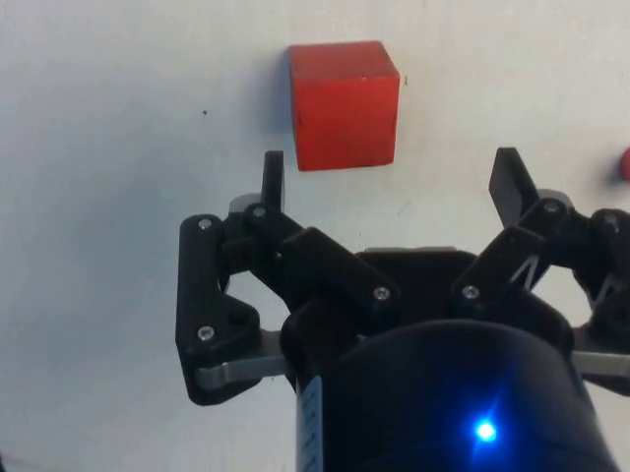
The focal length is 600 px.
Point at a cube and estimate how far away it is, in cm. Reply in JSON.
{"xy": [345, 102], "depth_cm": 28.5}
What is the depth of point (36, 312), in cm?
41.0
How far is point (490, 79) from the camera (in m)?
0.34
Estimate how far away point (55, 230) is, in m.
0.37
